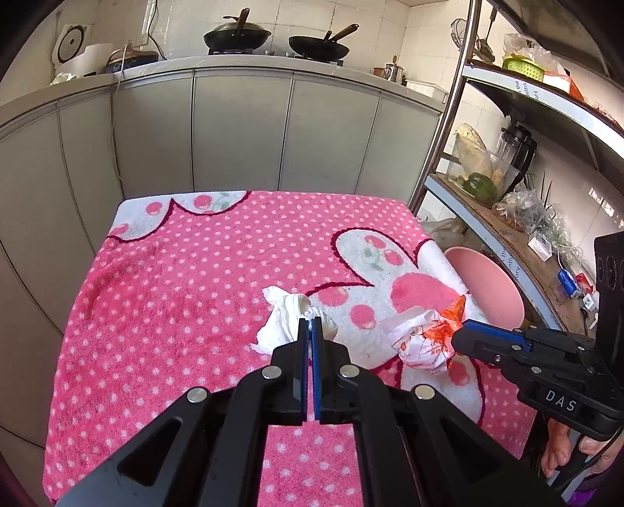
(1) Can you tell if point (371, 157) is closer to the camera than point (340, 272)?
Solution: No.
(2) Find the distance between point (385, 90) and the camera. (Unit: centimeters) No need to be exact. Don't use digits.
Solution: Eighty-three centimetres.
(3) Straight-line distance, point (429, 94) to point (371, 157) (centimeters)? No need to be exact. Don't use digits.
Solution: Forty-eight centimetres.
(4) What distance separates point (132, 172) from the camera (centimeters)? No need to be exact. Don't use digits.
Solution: Seventy-nine centimetres.
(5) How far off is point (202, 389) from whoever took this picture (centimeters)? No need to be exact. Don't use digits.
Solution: Seven centimetres.
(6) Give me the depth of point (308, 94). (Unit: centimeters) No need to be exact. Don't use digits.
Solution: Eighty centimetres.
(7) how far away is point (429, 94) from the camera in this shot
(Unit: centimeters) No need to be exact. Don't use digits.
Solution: Eighty-seven centimetres.
